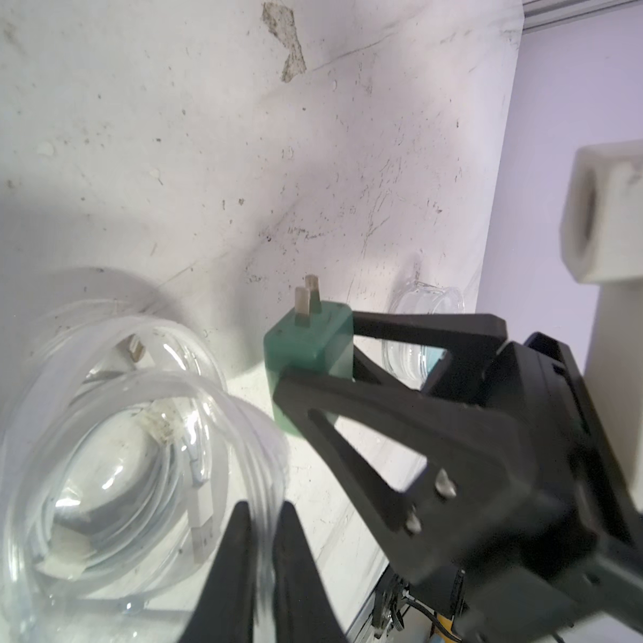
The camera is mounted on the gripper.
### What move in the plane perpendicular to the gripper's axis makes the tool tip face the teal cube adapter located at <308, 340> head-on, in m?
Move the gripper 0.015 metres to the right and 0.017 metres up.

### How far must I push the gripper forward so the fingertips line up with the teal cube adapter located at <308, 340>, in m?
That'd be 0.059 metres.

